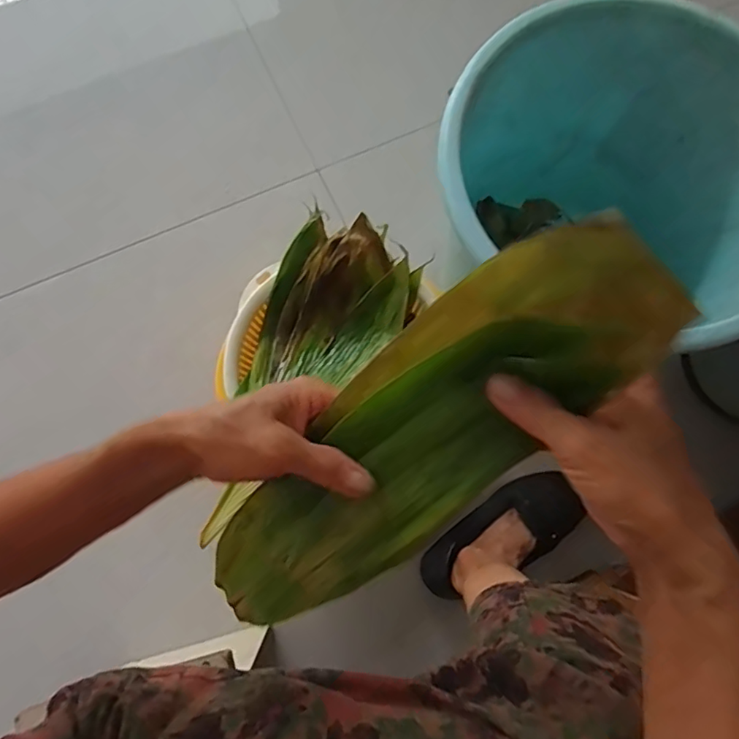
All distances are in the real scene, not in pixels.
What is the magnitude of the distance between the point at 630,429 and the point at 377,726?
0.748ft

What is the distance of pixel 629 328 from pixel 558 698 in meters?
0.230

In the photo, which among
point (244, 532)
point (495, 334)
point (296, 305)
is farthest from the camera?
point (296, 305)

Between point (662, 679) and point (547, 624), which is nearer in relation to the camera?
point (662, 679)

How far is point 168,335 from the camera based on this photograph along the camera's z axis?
31.39 inches

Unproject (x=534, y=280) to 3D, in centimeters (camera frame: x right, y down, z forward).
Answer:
(7.0, -3.8, 23.7)

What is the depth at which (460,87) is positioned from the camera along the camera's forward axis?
1.624 ft

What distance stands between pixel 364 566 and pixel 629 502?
0.159 metres

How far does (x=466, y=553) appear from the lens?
0.624 metres

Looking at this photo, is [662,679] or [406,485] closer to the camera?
[662,679]

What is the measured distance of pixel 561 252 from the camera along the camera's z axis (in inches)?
8.50

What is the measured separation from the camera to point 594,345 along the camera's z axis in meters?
0.235

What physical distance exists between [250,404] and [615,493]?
7.44 inches

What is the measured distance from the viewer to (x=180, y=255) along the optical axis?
0.787 meters

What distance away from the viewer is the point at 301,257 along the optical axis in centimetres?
67.0

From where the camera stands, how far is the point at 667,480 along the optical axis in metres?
0.224

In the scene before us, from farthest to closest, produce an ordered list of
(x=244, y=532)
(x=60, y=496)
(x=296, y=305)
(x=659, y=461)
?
(x=296, y=305) → (x=244, y=532) → (x=60, y=496) → (x=659, y=461)

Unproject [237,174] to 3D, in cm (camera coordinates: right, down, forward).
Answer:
(-26.9, -39.8, 112.8)

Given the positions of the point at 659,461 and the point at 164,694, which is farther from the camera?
the point at 164,694

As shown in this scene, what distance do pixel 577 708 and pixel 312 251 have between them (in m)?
0.517

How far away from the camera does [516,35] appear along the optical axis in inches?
19.97

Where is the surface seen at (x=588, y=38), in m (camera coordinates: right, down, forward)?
(0.212, -0.321, 0.536)

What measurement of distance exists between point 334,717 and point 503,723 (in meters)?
0.101
